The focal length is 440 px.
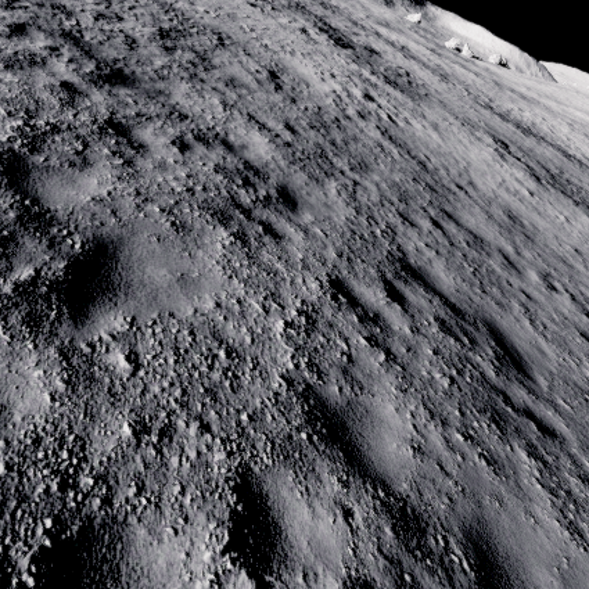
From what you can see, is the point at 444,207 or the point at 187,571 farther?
the point at 444,207

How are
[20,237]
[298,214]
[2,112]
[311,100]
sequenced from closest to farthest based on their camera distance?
[20,237] < [2,112] < [298,214] < [311,100]

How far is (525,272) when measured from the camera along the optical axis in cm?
1008

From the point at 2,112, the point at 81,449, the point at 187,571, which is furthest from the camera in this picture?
the point at 2,112

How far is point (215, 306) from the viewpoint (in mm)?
4377

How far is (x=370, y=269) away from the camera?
21.9ft

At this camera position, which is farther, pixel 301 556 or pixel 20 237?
pixel 20 237

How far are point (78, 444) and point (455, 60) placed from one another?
76.4m

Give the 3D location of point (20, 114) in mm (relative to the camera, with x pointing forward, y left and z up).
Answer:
(5390, 3532, 2330)

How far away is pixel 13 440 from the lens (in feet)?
8.74

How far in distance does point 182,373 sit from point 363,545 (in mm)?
1763

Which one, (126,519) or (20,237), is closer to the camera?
(126,519)

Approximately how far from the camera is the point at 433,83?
3207 centimetres

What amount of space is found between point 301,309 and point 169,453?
2335 millimetres

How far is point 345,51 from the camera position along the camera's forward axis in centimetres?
2498

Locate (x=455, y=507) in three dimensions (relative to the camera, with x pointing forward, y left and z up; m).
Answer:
(3.90, -1.31, -1.71)

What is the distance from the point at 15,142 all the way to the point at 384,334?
4.88m

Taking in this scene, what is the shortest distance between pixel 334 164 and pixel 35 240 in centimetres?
722

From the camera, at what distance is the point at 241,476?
3.19 meters

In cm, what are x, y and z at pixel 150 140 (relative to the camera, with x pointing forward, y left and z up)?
(656, 223, 239)

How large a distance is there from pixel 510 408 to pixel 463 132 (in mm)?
19023

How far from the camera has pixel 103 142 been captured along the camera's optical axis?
583 centimetres

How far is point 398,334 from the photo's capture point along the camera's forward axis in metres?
5.60
